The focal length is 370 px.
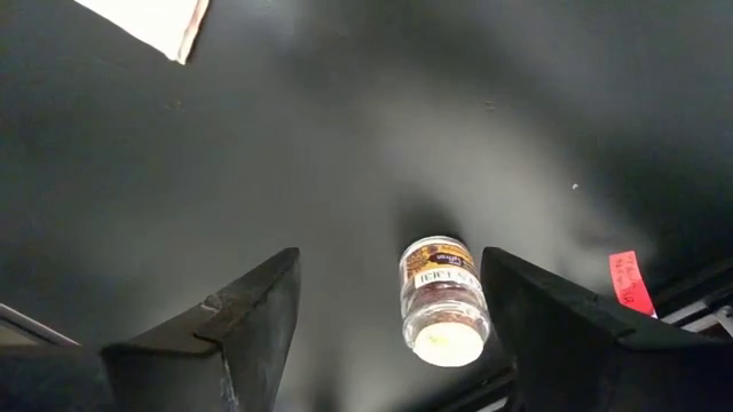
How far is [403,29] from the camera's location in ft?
0.500

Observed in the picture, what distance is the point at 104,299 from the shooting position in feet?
0.802

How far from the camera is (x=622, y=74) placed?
155 mm

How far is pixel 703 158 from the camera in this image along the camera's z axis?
16.9 centimetres

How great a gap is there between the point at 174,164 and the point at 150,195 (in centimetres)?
2.6

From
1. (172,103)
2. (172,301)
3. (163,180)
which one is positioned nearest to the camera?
(172,103)

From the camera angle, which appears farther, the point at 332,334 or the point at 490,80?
the point at 332,334

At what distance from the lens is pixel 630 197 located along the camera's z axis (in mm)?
181

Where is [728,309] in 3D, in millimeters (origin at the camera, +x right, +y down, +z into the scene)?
(185, 55, 187)

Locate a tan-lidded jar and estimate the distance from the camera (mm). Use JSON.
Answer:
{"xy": [441, 300], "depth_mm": 163}

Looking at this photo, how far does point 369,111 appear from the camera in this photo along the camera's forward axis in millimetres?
170

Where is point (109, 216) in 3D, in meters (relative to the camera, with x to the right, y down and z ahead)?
(-0.145, 0.008, 0.210)

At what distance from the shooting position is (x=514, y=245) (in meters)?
0.200

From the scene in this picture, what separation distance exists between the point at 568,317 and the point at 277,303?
5.9cm

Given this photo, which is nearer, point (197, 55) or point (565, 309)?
point (565, 309)

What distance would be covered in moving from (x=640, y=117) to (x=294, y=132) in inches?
6.13

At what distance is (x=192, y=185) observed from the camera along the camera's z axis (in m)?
0.196

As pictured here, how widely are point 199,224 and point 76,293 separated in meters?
0.114
